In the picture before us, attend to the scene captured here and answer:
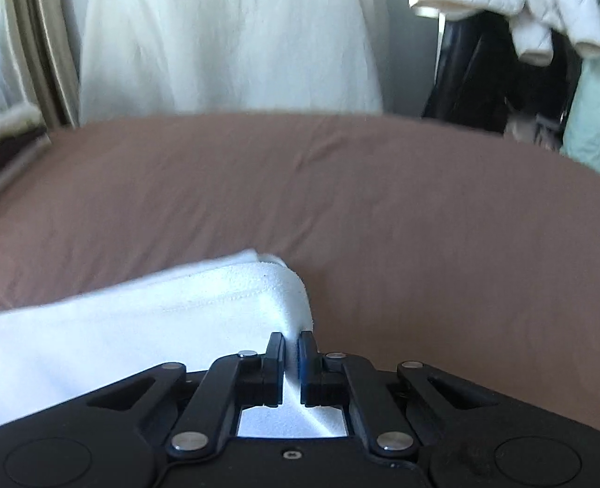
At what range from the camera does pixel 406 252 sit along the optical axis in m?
0.30

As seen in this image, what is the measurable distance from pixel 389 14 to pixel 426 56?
0.478 ft

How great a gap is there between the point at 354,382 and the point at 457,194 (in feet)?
1.12

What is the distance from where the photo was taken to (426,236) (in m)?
0.32

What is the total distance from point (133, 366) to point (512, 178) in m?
0.47

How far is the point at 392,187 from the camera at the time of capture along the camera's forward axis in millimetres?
378

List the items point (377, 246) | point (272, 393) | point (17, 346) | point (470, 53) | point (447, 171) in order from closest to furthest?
point (272, 393)
point (17, 346)
point (377, 246)
point (447, 171)
point (470, 53)

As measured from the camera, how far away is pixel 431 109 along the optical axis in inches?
30.78

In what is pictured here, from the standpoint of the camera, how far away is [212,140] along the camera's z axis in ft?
1.61

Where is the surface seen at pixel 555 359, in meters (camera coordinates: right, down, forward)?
(0.204, 0.087, 0.209)

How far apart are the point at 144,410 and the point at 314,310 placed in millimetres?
202

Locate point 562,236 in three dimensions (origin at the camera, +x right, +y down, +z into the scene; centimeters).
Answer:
(30.2, -1.4, 31.5)

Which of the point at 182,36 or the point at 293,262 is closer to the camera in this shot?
the point at 293,262

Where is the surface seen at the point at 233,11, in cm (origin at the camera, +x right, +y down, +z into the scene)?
(-13.8, -50.8, 62.2)

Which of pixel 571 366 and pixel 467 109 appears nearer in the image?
pixel 571 366

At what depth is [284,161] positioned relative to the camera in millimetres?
428

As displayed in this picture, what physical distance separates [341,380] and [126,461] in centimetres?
6.3

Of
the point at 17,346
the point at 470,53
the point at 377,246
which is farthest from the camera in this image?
the point at 470,53

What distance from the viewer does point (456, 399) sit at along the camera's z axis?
0.07 metres

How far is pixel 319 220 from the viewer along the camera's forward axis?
1.112 ft

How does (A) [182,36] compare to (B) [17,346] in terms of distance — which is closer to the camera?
(B) [17,346]

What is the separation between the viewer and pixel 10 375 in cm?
17.9

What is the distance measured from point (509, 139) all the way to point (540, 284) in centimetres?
32.4
